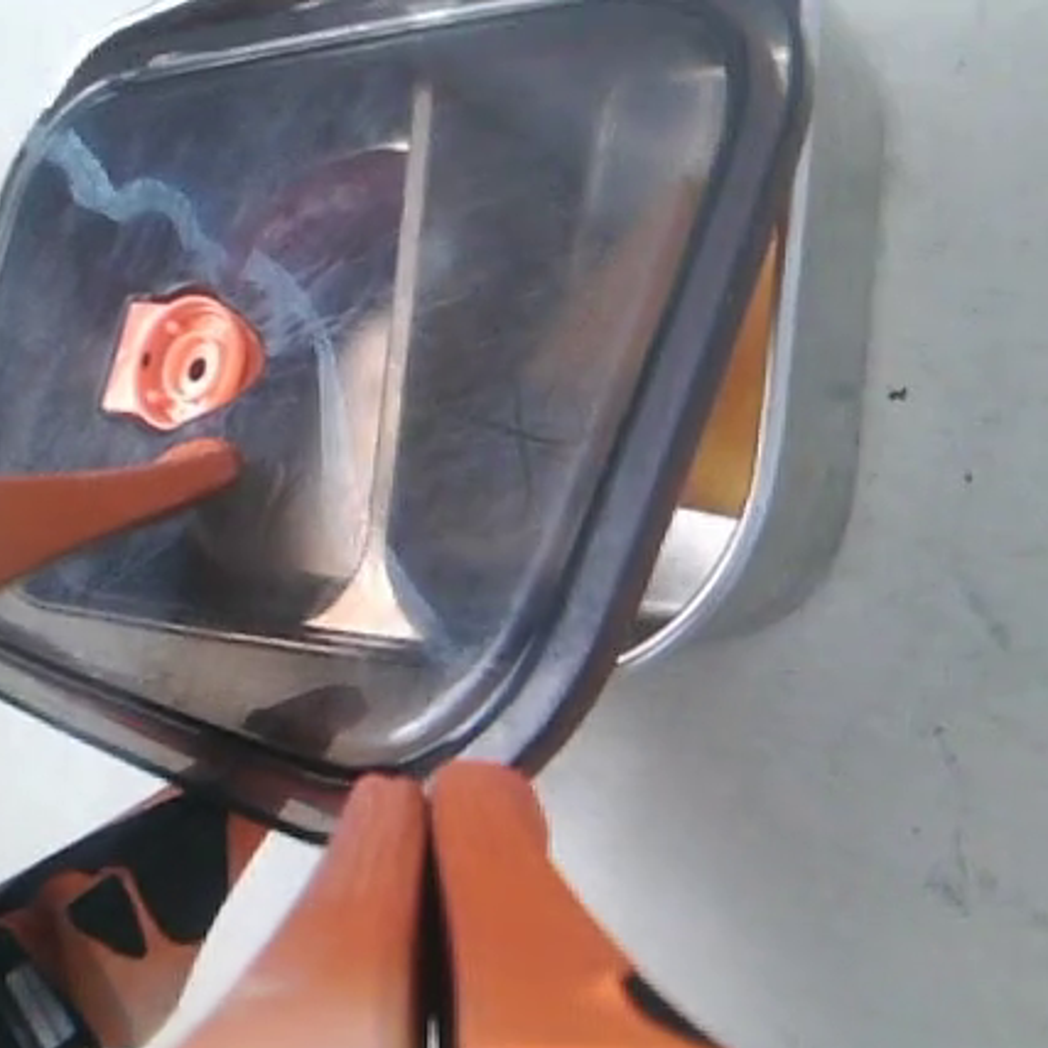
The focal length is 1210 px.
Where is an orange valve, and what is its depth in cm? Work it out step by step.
Pixel: (190, 354)
Edge pixels: (169, 428), (207, 295)
Size in pixels = √((207 − 169)² + (428 − 295)²) = 138 px
Actual size ≈ 2.8 cm
Depth = focal length × actual size / size in pixels = 1210 × 2.8 / 138 = 24.6 cm
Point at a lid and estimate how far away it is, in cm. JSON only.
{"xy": [457, 234], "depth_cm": 20.2}
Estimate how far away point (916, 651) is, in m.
0.232
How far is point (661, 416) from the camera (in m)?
0.169
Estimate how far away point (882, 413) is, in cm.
24.1
